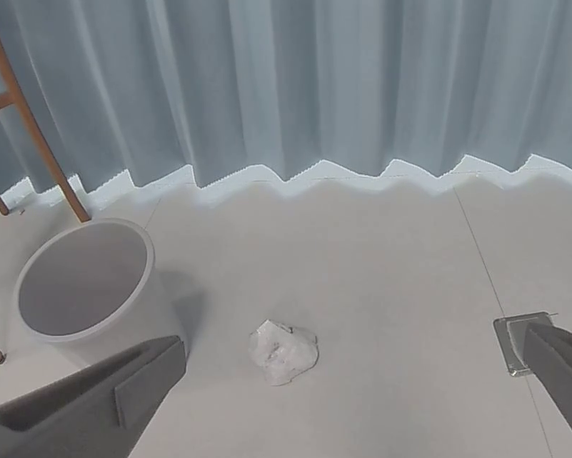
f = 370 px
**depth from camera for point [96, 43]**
71.7 centimeters.

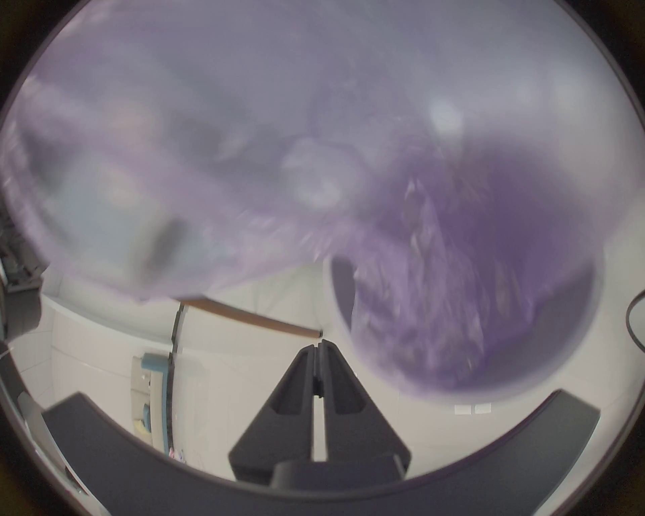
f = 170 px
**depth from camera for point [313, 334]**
41.4 centimeters.

